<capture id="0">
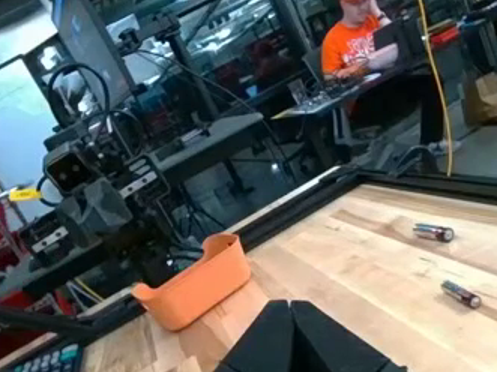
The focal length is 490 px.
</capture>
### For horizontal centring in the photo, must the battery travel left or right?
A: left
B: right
A: left

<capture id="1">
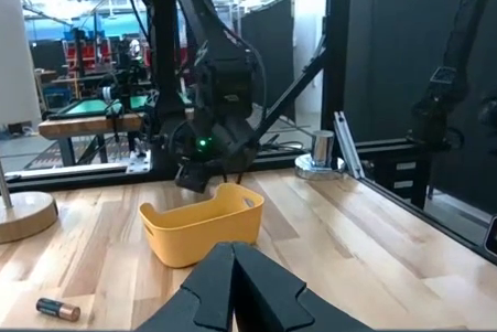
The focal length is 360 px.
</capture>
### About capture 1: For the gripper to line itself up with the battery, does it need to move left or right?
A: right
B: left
B: left

